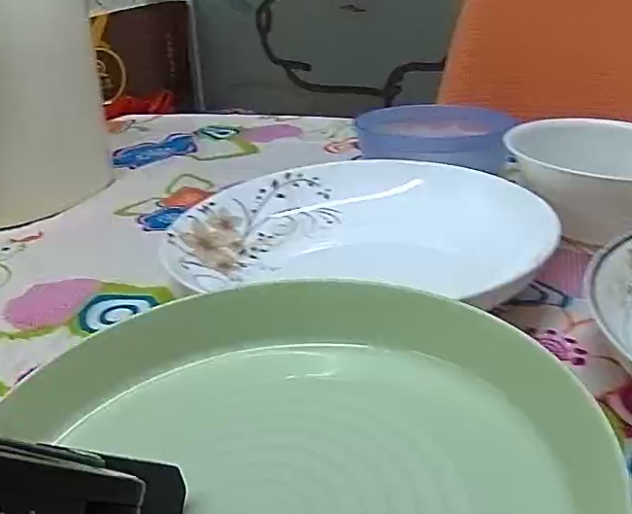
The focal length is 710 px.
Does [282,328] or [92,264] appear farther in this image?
[92,264]

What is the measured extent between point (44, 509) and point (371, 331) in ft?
0.390

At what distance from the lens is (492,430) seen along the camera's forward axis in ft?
0.541

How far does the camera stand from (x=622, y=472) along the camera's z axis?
129 millimetres

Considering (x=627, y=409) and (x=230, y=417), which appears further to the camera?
(x=627, y=409)

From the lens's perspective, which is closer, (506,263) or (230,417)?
(230,417)

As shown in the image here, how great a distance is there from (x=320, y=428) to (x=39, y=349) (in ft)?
0.623

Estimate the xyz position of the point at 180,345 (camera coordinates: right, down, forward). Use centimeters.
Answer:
(-3.9, 2.4, 20.6)

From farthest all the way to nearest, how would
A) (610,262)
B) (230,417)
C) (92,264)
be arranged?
(92,264), (610,262), (230,417)

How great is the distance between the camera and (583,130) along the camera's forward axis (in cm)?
41.4

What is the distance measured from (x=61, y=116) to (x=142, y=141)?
171 millimetres

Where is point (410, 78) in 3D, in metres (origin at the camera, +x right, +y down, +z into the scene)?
(0.207, -0.414, 1.629)

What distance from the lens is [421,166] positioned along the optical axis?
0.402m

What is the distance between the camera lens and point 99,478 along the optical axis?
10.3 cm

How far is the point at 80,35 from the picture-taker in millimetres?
479

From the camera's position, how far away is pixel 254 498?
0.165 m

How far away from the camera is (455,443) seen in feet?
0.543

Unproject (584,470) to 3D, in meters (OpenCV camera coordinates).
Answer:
(0.056, 0.044, 0.141)

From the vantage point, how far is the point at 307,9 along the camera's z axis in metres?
1.675

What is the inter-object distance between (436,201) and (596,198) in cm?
8.9

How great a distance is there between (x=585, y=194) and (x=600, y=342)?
3.37 inches

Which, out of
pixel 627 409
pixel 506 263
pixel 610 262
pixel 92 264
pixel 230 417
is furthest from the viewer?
pixel 92 264

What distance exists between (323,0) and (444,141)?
1.362 metres
